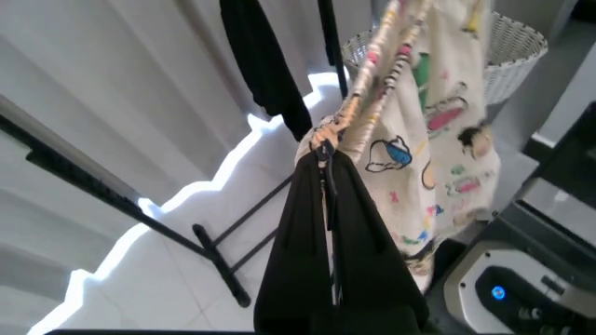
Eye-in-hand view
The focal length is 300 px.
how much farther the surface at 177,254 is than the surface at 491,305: 76 cm
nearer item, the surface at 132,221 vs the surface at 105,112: the surface at 105,112
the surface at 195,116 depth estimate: 112 cm
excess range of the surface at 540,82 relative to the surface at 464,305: 79 cm
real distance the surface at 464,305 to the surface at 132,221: 121 cm
